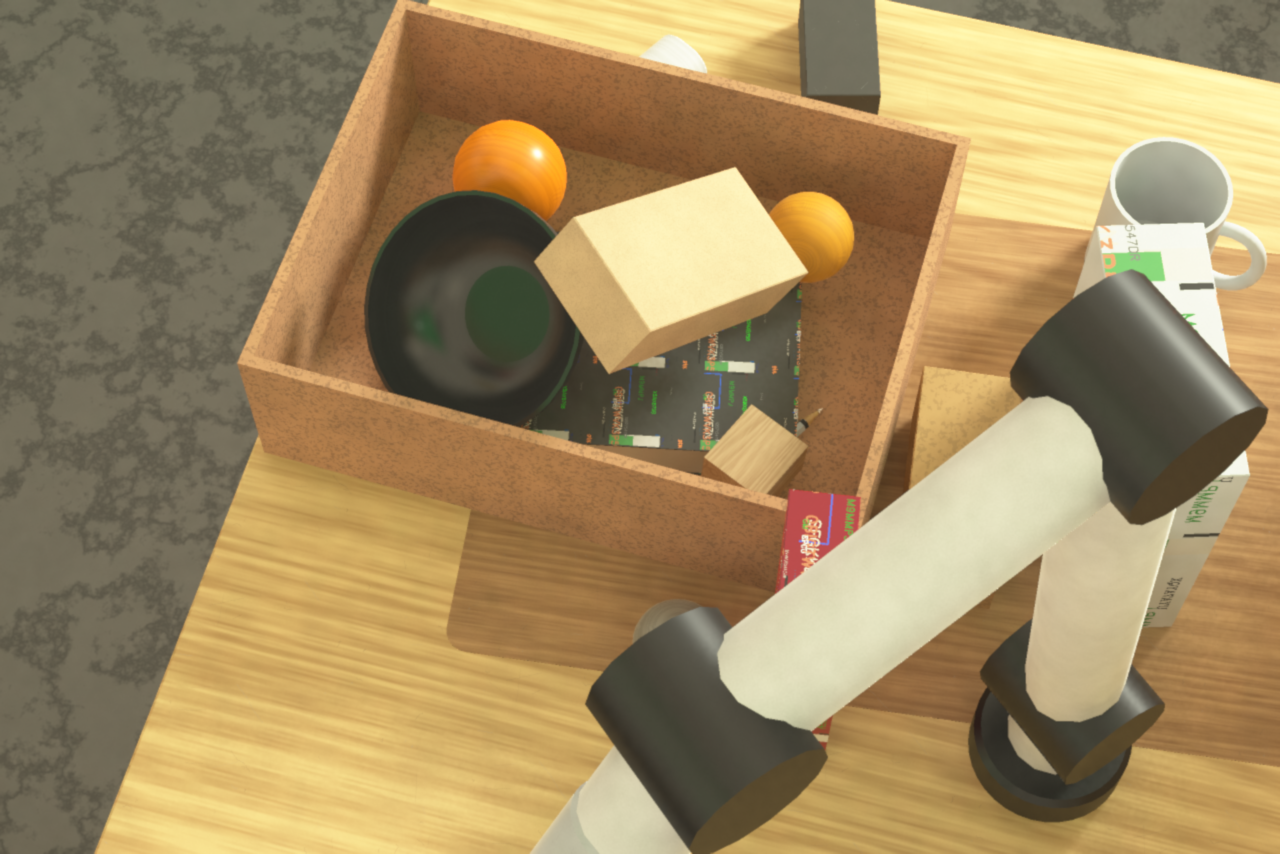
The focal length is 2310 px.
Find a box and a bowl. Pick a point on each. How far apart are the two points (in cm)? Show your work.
Box: at (840, 53), depth ~ 164.6 cm
Bowl: at (470, 309), depth ~ 152.8 cm
Difference in the image plane ~ 31.7 cm
Depth difference = 164.6 - 152.8 = 11.8 cm
Total distance = sqrt(difference in the image plane**2 + depth difference**2) = sqrt(31.7**2 + 11.8**2) = 33.8 cm
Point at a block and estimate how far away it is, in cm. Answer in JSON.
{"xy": [756, 455], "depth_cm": 146.5}
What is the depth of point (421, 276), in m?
1.525
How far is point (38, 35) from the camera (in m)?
2.725
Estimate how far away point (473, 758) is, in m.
1.443
